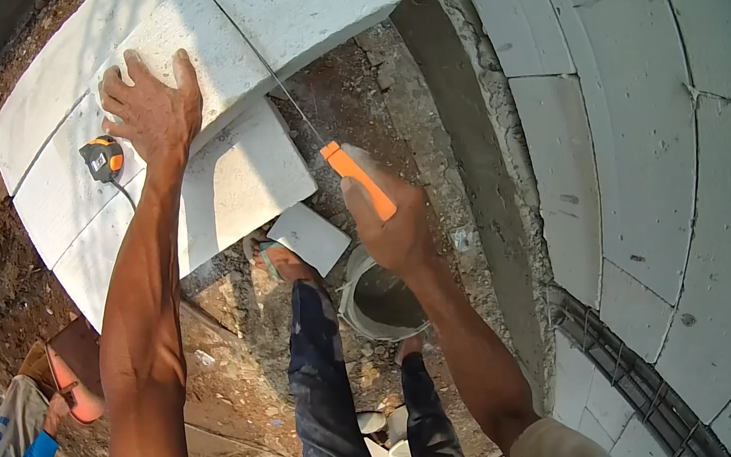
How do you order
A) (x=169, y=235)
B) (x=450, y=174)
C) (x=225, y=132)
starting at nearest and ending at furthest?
(x=169, y=235) → (x=225, y=132) → (x=450, y=174)

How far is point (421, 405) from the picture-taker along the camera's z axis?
0.780 metres

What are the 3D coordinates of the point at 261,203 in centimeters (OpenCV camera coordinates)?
(-16.5, -4.0, 47.5)

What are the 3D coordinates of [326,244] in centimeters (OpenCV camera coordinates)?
(-10.3, 4.3, 82.2)

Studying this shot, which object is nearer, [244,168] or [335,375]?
[244,168]

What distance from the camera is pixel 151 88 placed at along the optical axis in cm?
26.2

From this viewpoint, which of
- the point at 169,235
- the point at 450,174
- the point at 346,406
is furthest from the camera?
the point at 450,174

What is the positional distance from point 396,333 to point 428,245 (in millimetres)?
583

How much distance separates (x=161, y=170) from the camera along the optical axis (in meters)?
0.268

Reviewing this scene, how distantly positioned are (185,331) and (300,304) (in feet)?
1.865

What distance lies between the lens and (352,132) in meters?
0.868

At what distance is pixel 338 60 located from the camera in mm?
781

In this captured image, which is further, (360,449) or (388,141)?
(388,141)

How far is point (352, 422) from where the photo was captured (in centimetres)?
53.0

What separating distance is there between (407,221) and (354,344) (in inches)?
33.18

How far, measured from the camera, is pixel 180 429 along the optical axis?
0.166m

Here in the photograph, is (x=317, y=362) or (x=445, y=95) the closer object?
(x=317, y=362)

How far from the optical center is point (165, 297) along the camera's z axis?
22.4 centimetres

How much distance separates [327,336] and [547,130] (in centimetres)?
65.4

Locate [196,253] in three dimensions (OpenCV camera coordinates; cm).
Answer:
(-28.8, 3.8, 47.5)

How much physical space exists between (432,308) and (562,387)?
1.008 meters

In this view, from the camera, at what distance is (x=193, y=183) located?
43.9 cm

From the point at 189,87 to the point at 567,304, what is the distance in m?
1.105
